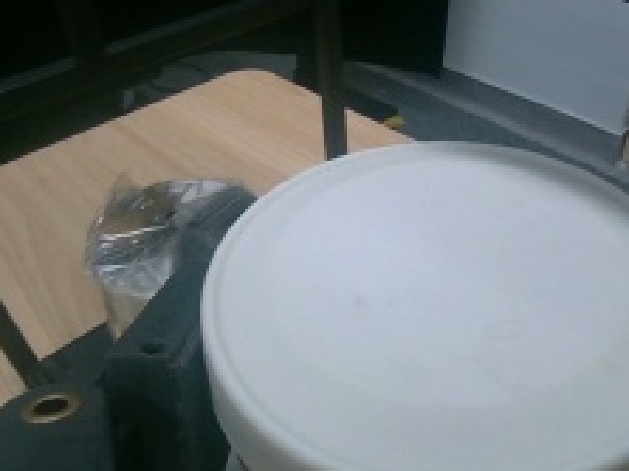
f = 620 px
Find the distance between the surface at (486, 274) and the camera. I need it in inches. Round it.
3 in

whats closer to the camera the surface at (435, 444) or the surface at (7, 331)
the surface at (435, 444)

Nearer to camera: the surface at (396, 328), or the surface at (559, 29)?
the surface at (396, 328)

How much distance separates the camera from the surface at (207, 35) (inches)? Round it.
10 in

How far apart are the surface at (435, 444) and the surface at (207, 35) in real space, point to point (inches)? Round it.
9 in

